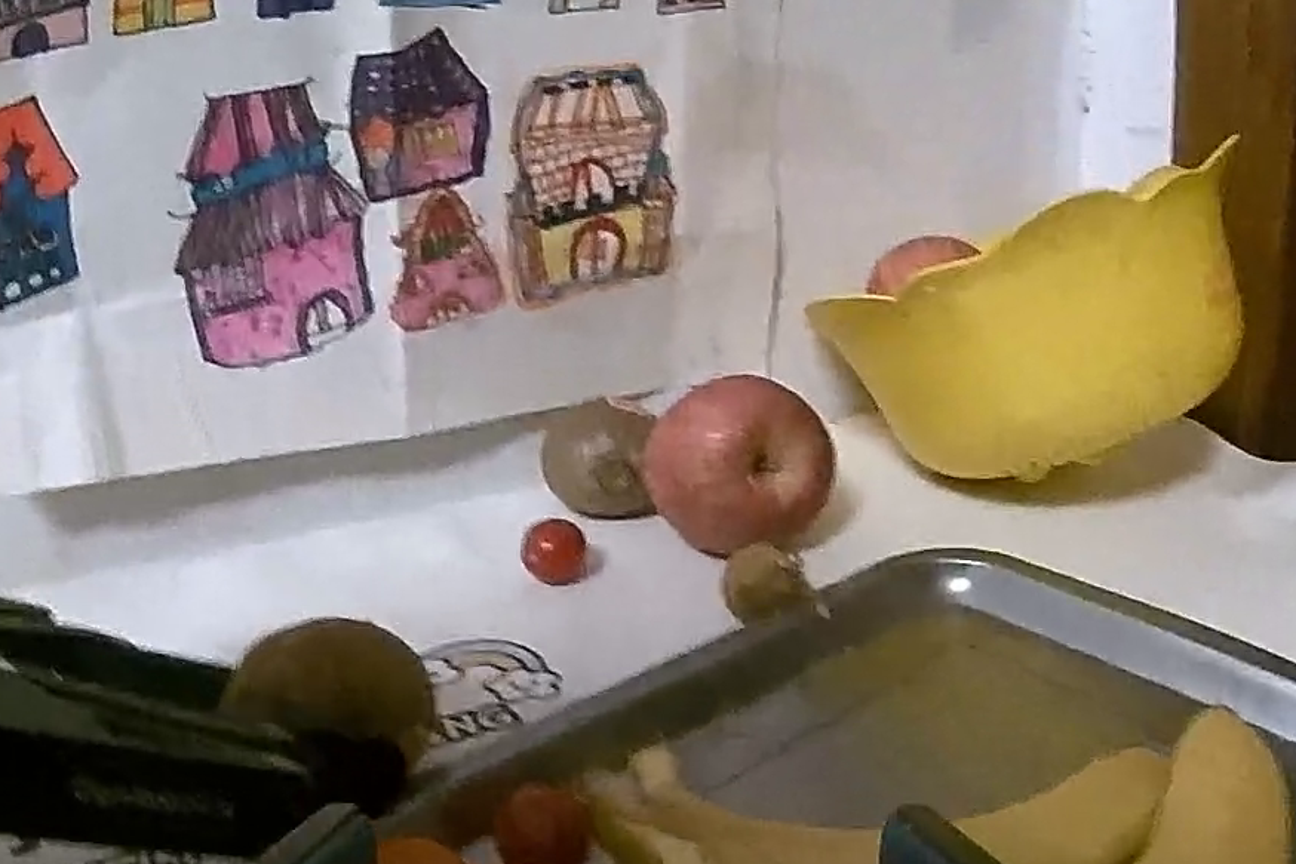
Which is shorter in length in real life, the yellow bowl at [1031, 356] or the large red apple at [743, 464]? large red apple
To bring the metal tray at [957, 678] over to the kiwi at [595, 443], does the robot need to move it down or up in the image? up
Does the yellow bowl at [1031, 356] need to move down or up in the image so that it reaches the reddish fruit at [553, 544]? down
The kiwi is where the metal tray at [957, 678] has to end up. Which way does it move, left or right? left
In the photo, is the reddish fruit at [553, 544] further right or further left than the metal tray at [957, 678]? left
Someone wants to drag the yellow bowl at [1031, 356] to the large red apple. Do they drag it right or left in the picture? left
